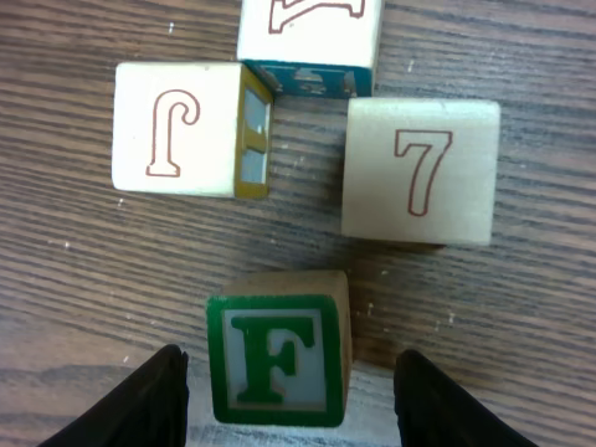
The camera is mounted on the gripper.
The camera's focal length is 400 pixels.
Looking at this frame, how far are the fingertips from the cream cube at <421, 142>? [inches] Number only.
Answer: 2.3
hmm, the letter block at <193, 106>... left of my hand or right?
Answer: left
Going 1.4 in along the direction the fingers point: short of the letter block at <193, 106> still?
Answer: Nope
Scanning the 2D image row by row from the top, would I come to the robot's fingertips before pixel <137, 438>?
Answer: Yep
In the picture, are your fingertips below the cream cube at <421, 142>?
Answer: Yep
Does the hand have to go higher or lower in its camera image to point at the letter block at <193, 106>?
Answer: up
